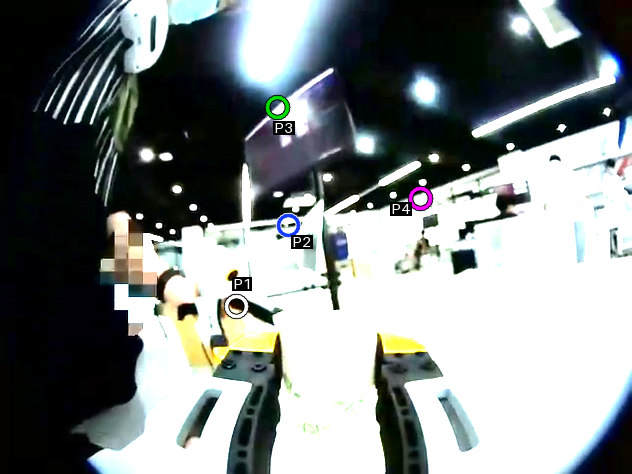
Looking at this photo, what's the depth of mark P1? Approximately 30.4 cm.
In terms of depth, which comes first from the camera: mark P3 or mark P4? Mark P3, it seems.
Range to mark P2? Around 618.9 cm.
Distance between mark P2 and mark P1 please Somewhere around 599.5 cm.
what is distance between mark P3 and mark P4 Approximately 532.5 cm.
